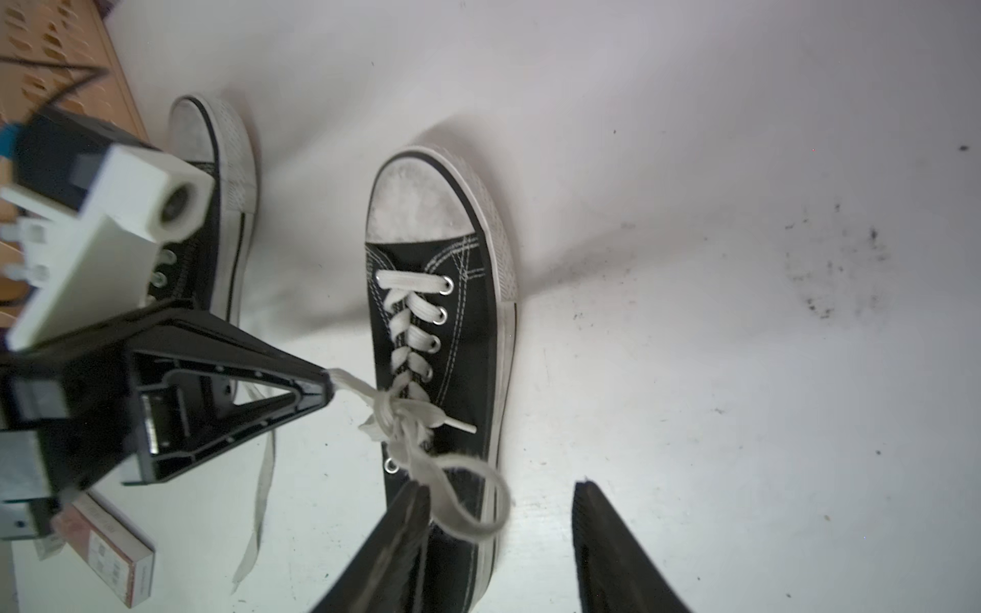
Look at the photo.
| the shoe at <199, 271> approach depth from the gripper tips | 18.1 cm. |
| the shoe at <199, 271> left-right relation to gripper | Left. |
